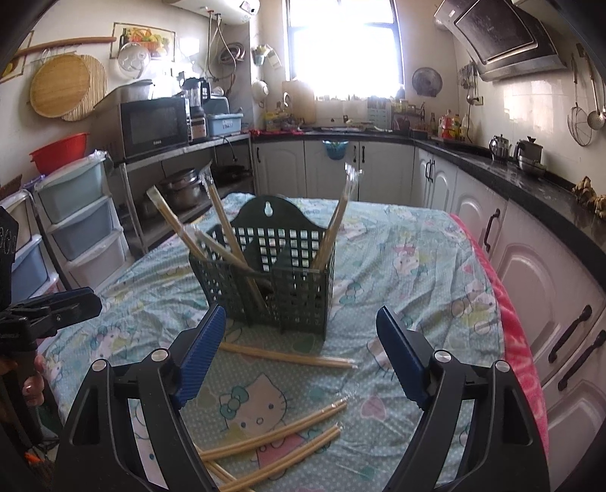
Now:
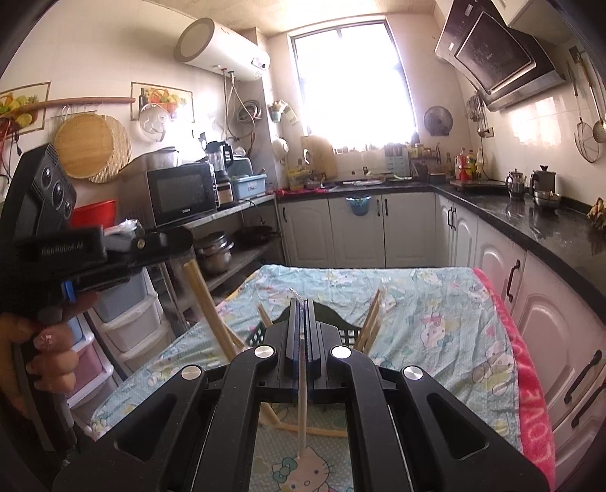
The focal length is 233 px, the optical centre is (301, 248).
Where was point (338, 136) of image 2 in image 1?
[322, 84]
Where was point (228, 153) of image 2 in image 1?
[206, 90]
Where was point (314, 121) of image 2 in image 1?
[300, 70]
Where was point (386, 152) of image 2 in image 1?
[369, 104]
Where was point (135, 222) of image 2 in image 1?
[104, 154]
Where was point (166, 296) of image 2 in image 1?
[132, 231]
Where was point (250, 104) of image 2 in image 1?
[233, 46]
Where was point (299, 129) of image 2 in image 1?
[282, 74]
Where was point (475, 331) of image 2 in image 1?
[452, 266]
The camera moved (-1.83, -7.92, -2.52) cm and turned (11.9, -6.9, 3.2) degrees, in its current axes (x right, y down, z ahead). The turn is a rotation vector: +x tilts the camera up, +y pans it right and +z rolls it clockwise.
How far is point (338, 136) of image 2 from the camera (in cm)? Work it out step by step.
Match in image 1: (322, 84)
Lens distortion: too large to triangulate
Depth ≈ 213.4 cm
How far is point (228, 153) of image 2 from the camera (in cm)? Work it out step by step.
Match in image 1: (206, 90)
Lens distortion: too large to triangulate
Depth ≈ 137.2 cm
